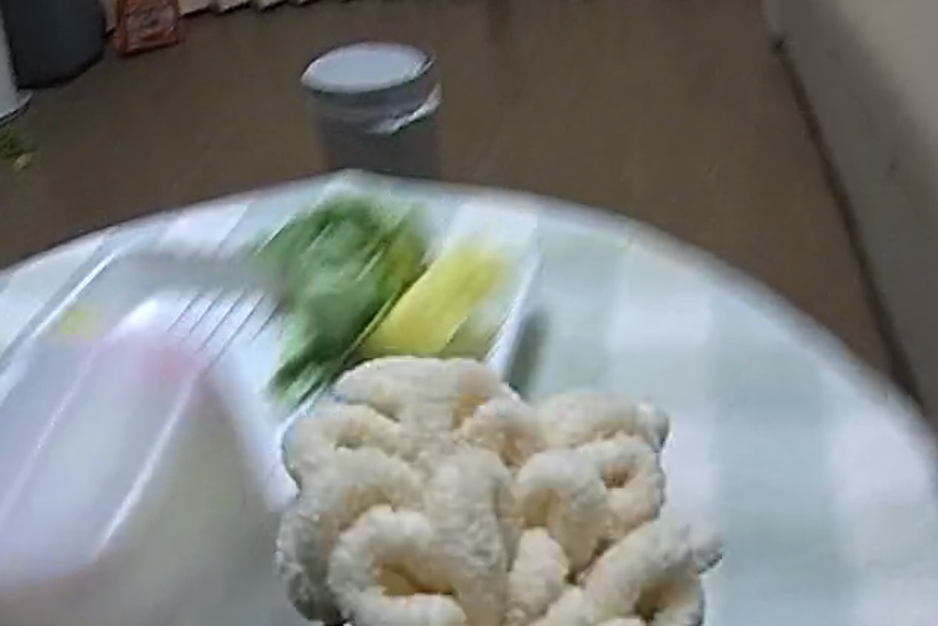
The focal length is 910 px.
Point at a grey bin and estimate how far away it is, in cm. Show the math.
Location: (373, 99)
Edges: (310, 110), (438, 112)
Span in the image = √((438 - 310)² + (112 - 110)²) = 128 px
Actual span ≈ 20.4 cm
Distance from the camera = focal length · actual span / span in the image = 910 · 20.4 / 128 = 145.0 cm
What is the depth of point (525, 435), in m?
0.11
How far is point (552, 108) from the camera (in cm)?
193.4
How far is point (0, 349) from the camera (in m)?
0.52
